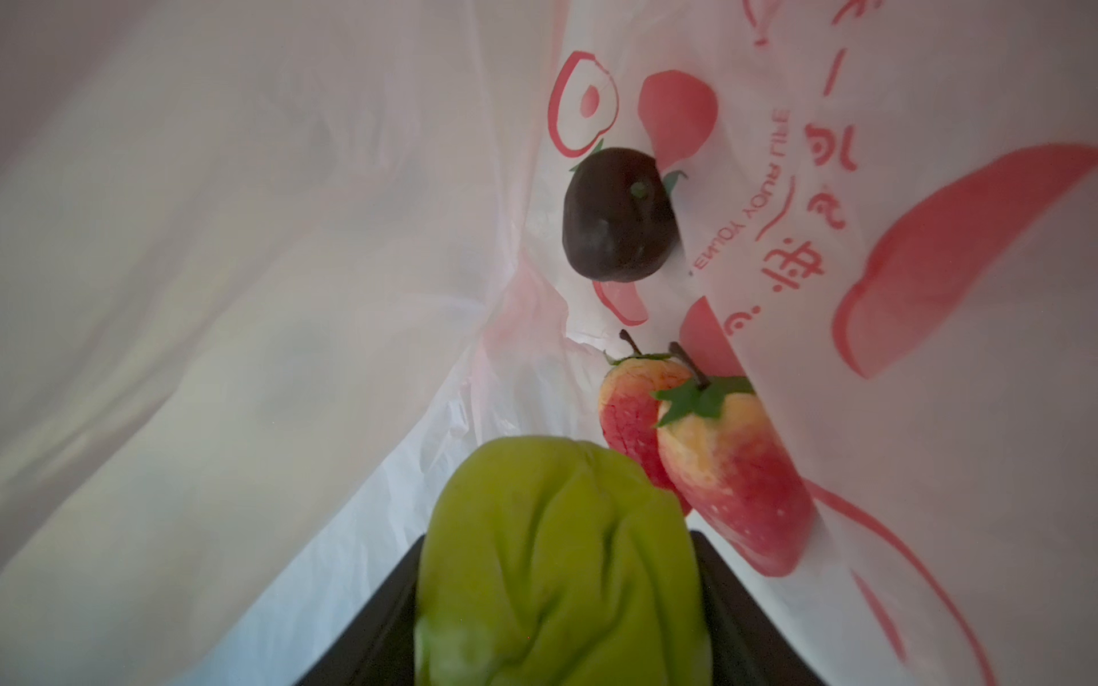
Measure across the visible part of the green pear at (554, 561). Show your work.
Actual span ~ 5.3 cm
Edge pixels: (421, 561), (696, 561)
Span in pixels = 696 - 421 = 275 px
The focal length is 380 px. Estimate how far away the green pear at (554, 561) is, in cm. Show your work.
Distance from the camera = focal length * actual span / span in pixels = 380 * 5.3 / 275 = 7.3 cm
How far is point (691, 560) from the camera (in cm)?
7.4
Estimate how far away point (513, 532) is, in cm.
7.4
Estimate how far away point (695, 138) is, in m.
0.165
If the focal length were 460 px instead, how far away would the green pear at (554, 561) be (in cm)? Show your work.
Distance from the camera = focal length * actual span / span in pixels = 460 * 5.3 / 275 = 8.9 cm
